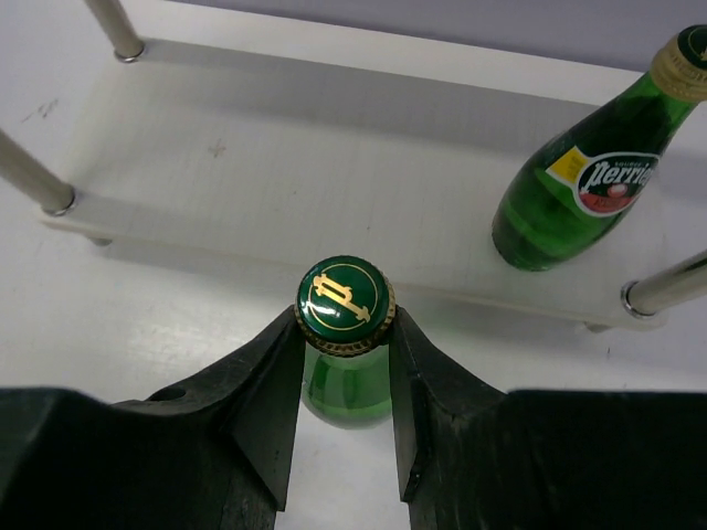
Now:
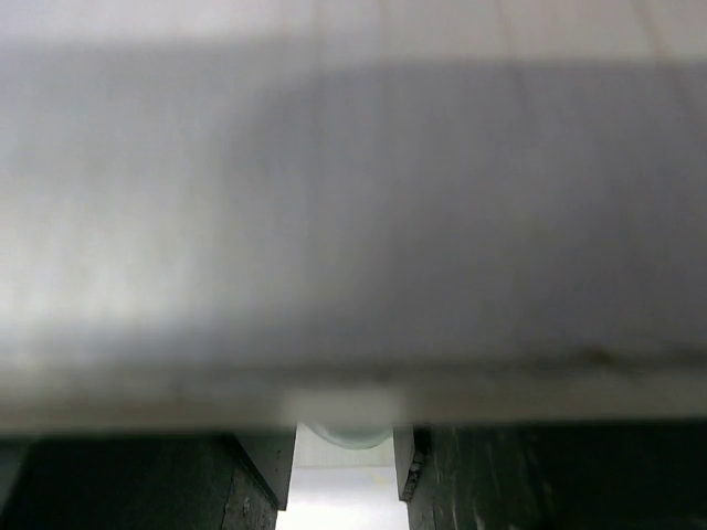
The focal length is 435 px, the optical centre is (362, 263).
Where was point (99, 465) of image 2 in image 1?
on the gripper
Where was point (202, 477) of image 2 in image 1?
on the gripper
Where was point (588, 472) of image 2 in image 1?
on the gripper
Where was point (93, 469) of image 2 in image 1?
on the gripper
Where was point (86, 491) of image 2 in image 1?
on the gripper
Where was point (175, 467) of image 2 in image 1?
on the gripper
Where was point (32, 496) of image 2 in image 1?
on the gripper
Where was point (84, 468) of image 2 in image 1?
on the gripper
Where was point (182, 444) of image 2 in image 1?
on the gripper
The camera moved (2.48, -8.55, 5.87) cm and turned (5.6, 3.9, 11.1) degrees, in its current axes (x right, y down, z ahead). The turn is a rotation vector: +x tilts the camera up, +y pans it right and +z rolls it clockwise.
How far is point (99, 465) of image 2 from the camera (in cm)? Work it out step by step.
Match in image 1: it moves with the camera, so can't triangulate
Depth ≈ 3.0 cm
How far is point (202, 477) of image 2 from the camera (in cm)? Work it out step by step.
Match in image 1: it moves with the camera, so can't triangulate
Depth ≈ 3.5 cm
